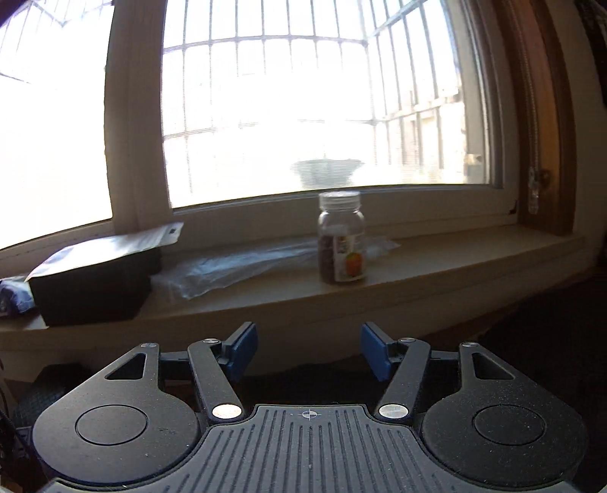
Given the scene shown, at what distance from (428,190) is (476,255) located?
13.1cm

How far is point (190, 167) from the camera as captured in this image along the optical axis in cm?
33.6

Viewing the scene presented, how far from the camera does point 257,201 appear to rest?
0.35 meters

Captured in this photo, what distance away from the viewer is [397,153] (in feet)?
1.31

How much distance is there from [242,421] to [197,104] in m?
0.38

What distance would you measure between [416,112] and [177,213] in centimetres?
38.5

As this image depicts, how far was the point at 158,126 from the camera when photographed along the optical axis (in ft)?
0.95

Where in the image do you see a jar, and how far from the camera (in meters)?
(342, 239), 0.265 meters

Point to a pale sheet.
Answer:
(110,247)

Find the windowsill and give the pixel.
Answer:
[436,266]

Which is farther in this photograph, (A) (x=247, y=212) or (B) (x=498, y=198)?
(B) (x=498, y=198)

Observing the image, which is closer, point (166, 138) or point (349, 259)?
point (349, 259)

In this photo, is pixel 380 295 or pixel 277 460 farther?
pixel 380 295

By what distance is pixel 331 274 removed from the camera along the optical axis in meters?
0.27

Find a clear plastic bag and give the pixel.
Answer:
[235, 269]

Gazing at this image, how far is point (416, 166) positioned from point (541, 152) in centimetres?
27.5

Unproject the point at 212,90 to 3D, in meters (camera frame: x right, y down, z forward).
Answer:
(-0.134, -0.219, 0.313)

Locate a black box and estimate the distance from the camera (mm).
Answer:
[95,292], 208 mm

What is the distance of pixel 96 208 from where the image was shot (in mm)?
309

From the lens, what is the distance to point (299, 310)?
0.839 feet

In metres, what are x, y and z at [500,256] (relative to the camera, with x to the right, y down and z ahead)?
(0.242, 0.001, 0.308)

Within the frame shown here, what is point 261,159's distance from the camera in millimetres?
357

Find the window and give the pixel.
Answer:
[285, 114]
